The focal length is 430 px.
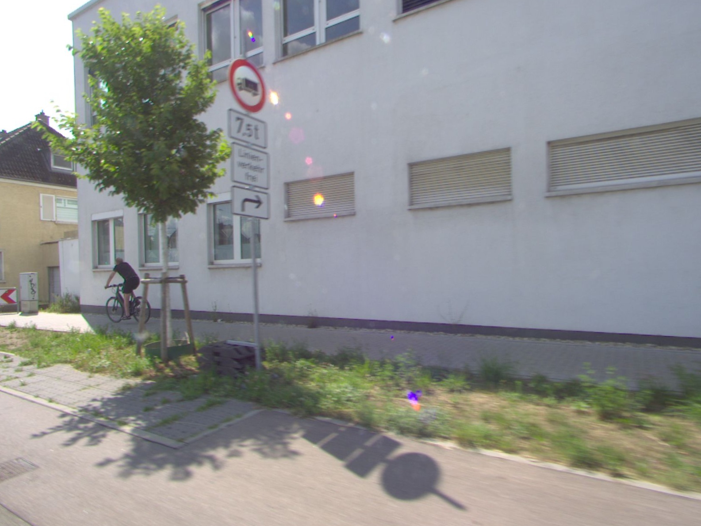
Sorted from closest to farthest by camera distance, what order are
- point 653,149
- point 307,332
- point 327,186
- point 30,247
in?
point 653,149, point 307,332, point 327,186, point 30,247

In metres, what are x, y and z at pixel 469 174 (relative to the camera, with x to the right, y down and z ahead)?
(2.21, -1.59, 8.07)

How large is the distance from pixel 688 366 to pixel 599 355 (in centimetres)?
102

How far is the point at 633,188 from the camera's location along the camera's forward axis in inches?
256

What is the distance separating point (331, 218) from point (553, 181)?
450cm

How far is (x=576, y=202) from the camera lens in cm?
699

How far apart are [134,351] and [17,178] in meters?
19.9

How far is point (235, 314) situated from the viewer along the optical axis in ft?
36.8

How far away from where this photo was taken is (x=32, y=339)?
31.5 feet

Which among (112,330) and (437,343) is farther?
(112,330)

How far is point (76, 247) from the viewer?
56.2 feet

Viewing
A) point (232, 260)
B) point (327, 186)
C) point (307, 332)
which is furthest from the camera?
point (232, 260)

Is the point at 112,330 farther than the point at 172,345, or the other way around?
the point at 112,330

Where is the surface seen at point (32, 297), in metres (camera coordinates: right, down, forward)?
(-11.76, 1.24, 16.31)

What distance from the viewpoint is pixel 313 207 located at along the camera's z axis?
1007 centimetres

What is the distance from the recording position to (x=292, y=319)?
10245 millimetres

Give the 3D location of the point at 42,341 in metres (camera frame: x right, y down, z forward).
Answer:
(-5.92, 1.46, 8.46)

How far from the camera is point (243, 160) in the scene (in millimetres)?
5006

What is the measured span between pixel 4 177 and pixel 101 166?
20.0 metres

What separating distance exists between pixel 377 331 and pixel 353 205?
8.70 feet

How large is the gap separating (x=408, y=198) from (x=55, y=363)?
6.63 metres

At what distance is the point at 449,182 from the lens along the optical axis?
8259mm

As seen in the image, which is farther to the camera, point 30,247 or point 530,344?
point 30,247
